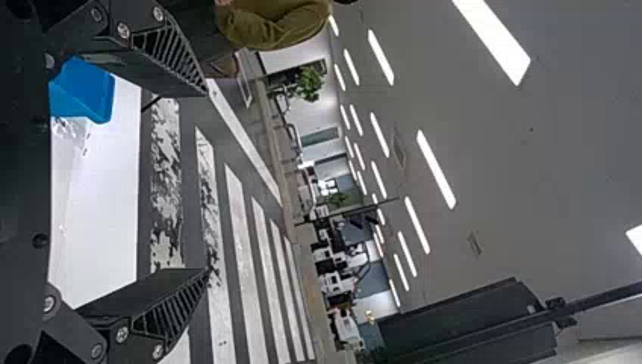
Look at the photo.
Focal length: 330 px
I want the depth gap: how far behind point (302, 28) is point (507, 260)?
About 1.85 m further away.
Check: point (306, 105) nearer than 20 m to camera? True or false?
true
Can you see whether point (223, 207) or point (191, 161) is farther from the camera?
Point (223, 207) is deeper.
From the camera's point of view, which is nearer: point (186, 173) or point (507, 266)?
Point (186, 173) is the nearer one.
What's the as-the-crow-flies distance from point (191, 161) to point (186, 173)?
It comes to 0.21 m.
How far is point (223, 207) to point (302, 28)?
Around 2.32 m, point to point.
